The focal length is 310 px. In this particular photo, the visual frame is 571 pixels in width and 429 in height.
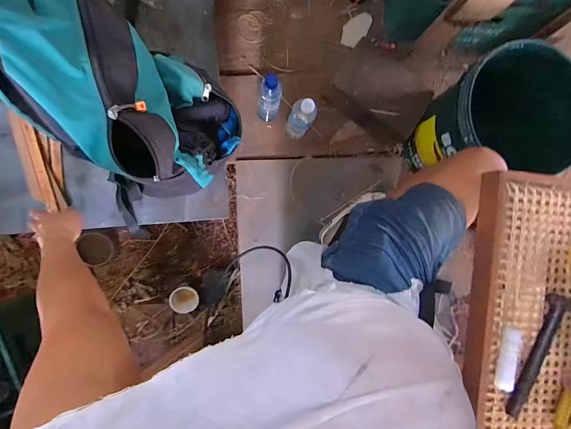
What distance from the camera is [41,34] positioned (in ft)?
1.310

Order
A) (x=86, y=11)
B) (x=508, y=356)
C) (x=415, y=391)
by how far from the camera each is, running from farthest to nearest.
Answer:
1. (x=508, y=356)
2. (x=86, y=11)
3. (x=415, y=391)

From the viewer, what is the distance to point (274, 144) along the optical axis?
0.927 metres

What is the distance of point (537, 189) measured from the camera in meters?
0.531

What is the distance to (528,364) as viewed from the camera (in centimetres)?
54.3

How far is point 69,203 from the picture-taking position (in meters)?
0.694

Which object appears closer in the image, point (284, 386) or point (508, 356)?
point (284, 386)

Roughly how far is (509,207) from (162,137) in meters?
0.582

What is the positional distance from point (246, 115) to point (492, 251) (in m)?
0.720

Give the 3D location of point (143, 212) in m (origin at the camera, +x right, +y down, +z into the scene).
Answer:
(-0.319, -0.004, 0.694)

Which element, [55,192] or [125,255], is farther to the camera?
[125,255]

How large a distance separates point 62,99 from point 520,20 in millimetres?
1141

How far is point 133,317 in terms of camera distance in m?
1.145

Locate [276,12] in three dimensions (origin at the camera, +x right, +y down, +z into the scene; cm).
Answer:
(-2.7, -61.6, 94.6)

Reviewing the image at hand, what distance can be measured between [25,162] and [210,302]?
2.401 feet

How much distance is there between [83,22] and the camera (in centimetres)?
45.4

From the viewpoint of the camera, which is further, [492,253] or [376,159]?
[376,159]

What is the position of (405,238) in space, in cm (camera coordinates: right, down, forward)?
(20.3, 4.0, 52.2)

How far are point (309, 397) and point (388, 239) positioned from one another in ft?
1.129

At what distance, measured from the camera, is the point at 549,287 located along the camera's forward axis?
1.795 ft

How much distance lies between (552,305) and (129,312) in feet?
3.974

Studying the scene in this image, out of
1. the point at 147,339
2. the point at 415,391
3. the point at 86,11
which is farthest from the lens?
the point at 147,339

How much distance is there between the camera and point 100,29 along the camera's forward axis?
0.459 metres
